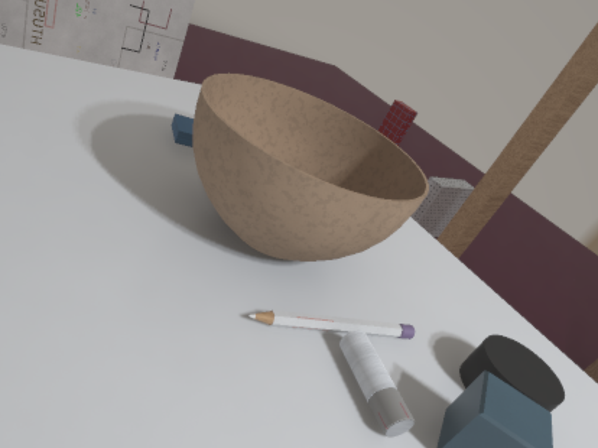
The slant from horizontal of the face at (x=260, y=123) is 72°.
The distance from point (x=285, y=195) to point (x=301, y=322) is 6.3 cm.
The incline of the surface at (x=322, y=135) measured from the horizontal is 78°.
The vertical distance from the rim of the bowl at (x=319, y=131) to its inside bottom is 6.4 cm.
